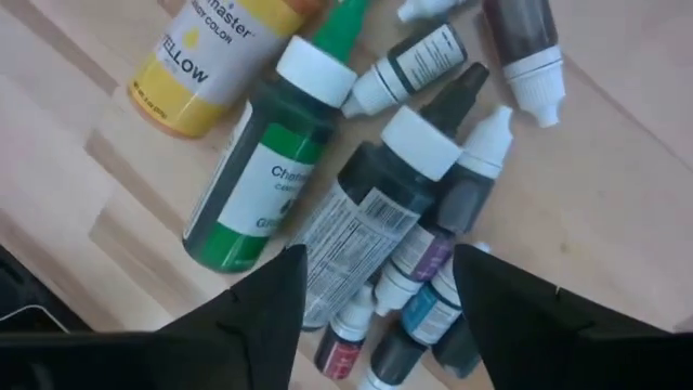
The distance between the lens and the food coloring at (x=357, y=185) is 122 millimetres.
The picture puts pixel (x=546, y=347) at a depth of 64 millimetres.
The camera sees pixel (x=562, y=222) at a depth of 139 millimetres.
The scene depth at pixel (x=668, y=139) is 124 millimetres.
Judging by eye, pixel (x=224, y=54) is 123 millimetres from the camera.
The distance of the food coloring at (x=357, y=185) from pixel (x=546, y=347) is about 74 millimetres.
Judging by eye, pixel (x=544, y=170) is 136 millimetres from the camera.
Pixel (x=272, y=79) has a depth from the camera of 123 millimetres.
